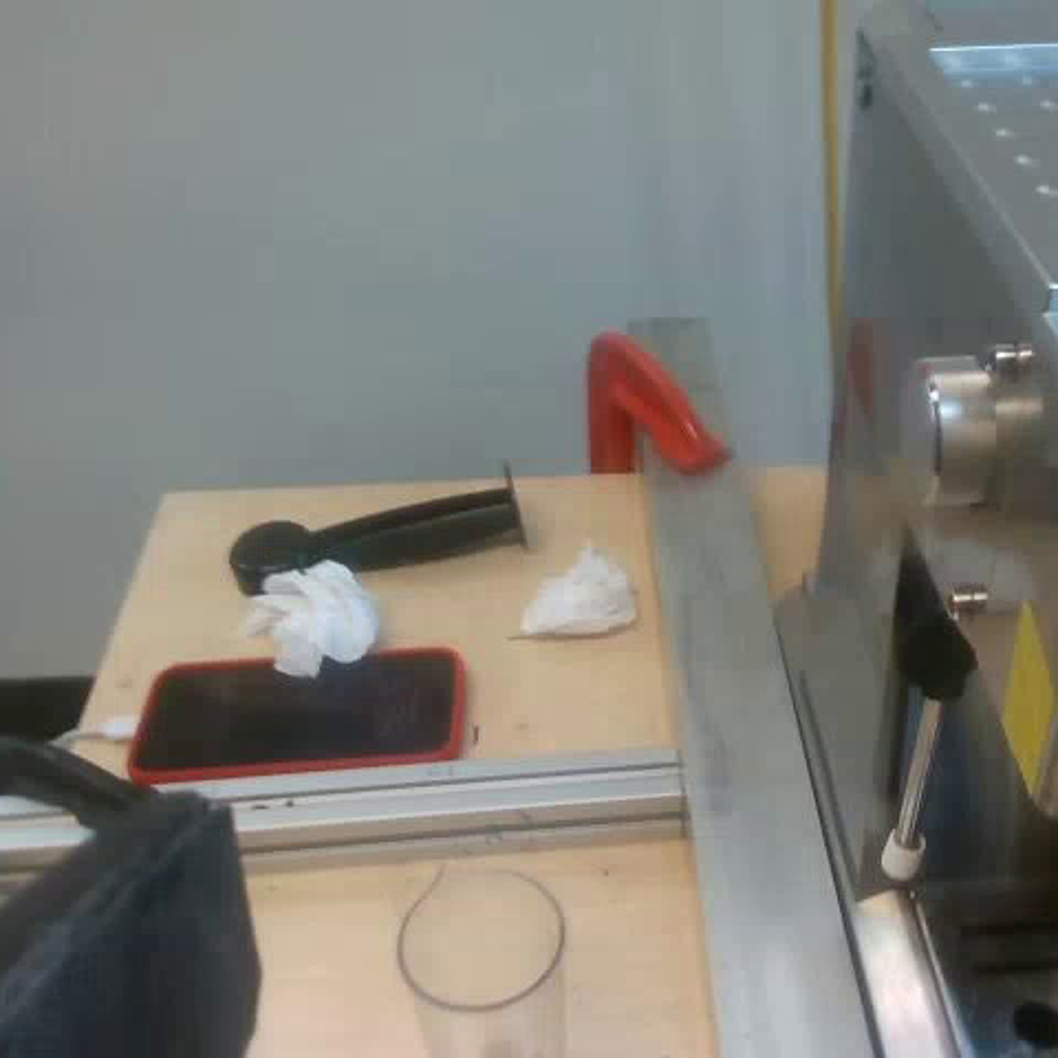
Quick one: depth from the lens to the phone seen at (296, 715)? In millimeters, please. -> 625
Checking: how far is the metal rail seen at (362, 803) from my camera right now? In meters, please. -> 0.568
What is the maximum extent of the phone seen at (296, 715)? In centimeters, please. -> 15.0
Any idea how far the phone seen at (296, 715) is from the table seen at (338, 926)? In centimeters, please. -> 11.4
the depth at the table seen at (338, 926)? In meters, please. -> 0.552
